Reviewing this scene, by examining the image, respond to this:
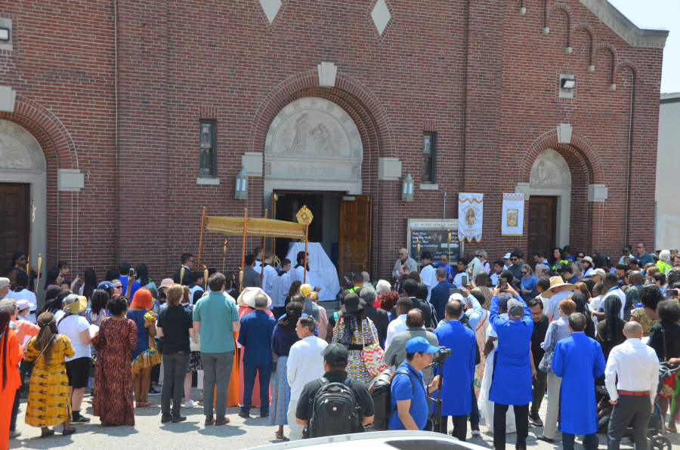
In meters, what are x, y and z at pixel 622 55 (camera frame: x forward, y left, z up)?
(17.34, -7.87, 4.73)

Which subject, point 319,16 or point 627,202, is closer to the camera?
point 319,16

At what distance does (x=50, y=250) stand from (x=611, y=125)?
1463 cm

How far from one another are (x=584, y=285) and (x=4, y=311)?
7.81m

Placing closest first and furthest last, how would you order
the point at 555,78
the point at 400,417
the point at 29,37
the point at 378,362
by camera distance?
1. the point at 400,417
2. the point at 378,362
3. the point at 29,37
4. the point at 555,78

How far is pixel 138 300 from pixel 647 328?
7.01m

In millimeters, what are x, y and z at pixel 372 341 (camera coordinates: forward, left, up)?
(7168, -370, -1345)

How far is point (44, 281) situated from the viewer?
12352mm

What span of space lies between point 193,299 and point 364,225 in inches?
261

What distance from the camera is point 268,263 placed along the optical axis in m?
12.6

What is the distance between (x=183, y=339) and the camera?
8039 millimetres

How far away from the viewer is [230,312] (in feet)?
26.3

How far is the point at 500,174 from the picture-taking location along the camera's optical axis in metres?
16.2

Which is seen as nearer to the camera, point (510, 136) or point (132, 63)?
point (132, 63)

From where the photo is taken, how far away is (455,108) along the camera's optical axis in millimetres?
15484

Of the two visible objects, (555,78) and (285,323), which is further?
(555,78)

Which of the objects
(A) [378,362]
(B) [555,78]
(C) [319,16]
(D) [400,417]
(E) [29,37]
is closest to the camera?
(D) [400,417]

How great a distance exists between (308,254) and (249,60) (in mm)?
4580

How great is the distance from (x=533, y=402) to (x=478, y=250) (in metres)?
7.42

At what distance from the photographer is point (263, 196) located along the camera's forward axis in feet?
45.4

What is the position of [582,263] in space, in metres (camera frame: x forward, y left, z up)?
(13.84, -5.39, -0.87)

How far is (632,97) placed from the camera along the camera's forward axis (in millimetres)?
17578

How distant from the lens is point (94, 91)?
12.2 m
